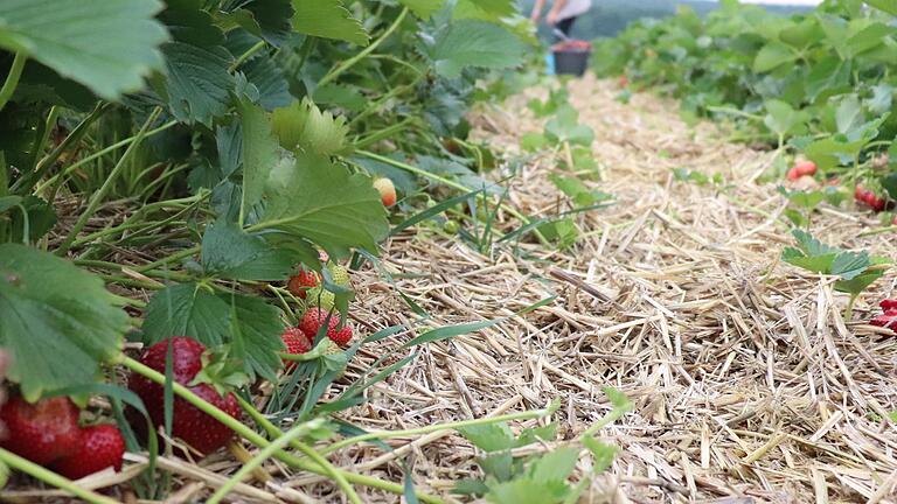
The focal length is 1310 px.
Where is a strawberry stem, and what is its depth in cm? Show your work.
Pixel: (436, 427)
Opposite edges: (321, 450), (553, 411)
Span in the image = sqrt((553 - 321)^2 + (450 - 411)^2) = 235 px
Real span: about 10.2 cm
Depth = focal length * real span / span in the image = 1310 * 10.2 / 235 = 56.9 cm
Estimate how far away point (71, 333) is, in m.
0.506
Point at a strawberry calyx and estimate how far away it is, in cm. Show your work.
Pixel: (220, 372)
Opposite edges: (202, 368), (248, 378)
Span in the image = sqrt((248 - 202)^2 + (378 - 368)^2) = 47 px
Real span: about 1.9 cm
Depth = focal length * real span / span in the image = 1310 * 1.9 / 47 = 53.0 cm
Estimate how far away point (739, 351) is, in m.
0.777
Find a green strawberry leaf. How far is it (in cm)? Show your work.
Pixel: (218, 324)
Opposite edges: (150, 302), (282, 343)
Span in the image = sqrt((282 - 150)^2 + (343 - 302)^2) = 138 px
Real span: about 6.0 cm
Depth = focal length * real span / span in the image = 1310 * 6.0 / 138 = 57.0 cm
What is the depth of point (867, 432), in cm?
68.5
